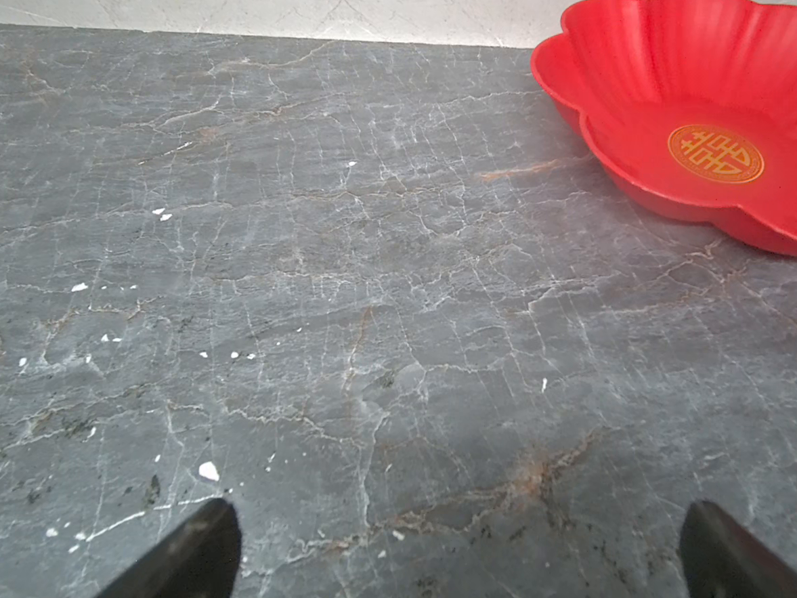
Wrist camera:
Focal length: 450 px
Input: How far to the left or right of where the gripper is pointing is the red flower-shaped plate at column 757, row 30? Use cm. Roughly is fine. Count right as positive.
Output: +22
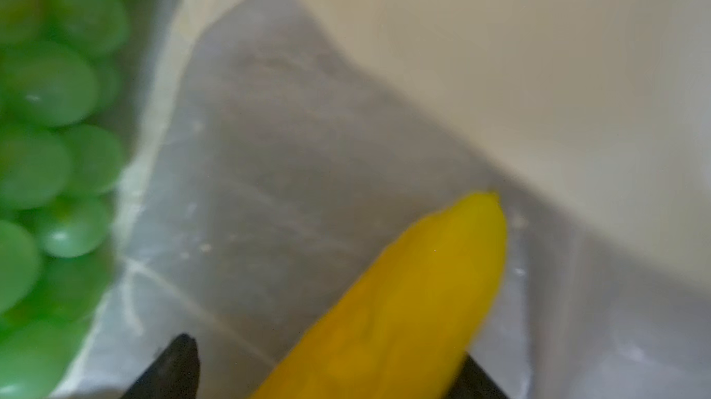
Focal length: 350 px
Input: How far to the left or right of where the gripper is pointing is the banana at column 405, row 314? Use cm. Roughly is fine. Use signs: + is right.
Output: +2
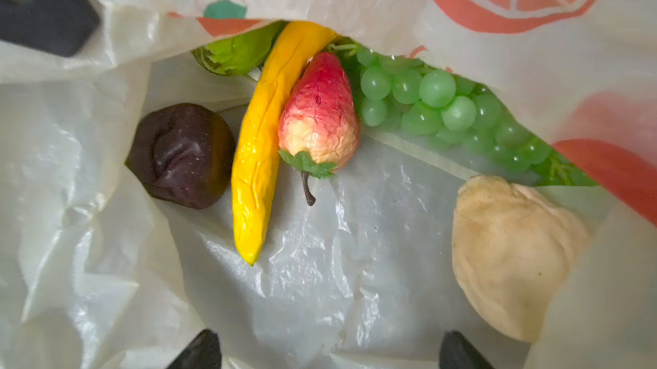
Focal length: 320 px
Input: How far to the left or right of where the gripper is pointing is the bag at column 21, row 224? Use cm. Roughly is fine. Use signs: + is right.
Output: -13
